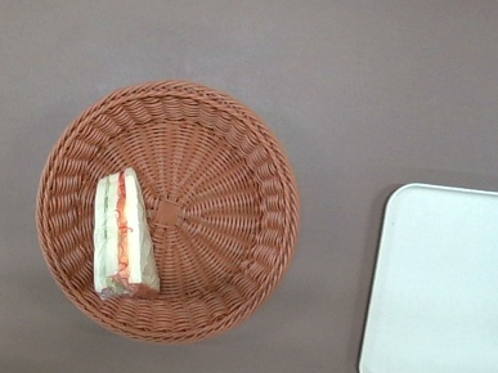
A case fits the round reddish-brown wicker basket at (x=216, y=176) snugly. Would there be room to spare if the triangular white-bread sandwich were put in it instead?
Yes.

If each were laid down on its own shelf, which would need the shorter shelf, the triangular white-bread sandwich or the round reddish-brown wicker basket at (x=216, y=176)?
The triangular white-bread sandwich.

